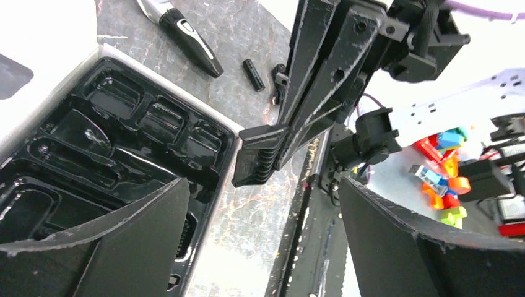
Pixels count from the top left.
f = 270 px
> Which way does the black moulded tray at (122, 139) need to move, left or right, to be horizontally centred in the photo?
Right.
> with the small black cylinder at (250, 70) stationary, does the gripper need to move left to line up with it?
Yep.
> To reach the small black cylinder in this image, which way should the black moulded tray at (122, 139) go vertically?
Up.
